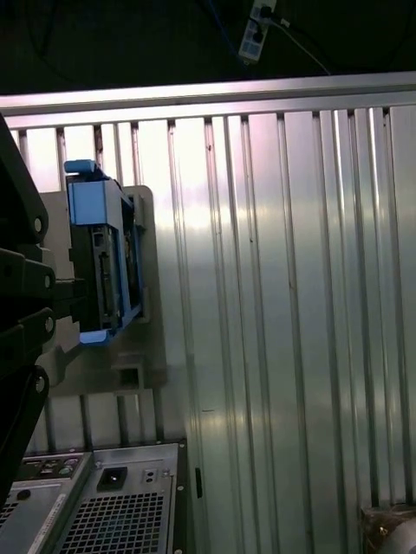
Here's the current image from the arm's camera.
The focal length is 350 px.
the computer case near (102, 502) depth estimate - 30.2 centimetres.
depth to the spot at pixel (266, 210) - 37.8 centimetres.
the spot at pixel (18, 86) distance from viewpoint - 116.4 centimetres.
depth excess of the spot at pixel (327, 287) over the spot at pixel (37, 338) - 27.8 centimetres.
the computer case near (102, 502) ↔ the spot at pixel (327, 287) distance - 30.6 centimetres.
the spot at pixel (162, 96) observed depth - 36.9 centimetres.
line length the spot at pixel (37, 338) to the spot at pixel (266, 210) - 31.1 centimetres.
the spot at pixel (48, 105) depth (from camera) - 36.4 centimetres.
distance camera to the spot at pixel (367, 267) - 38.5 centimetres.
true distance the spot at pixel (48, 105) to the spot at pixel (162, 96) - 12.3 centimetres.
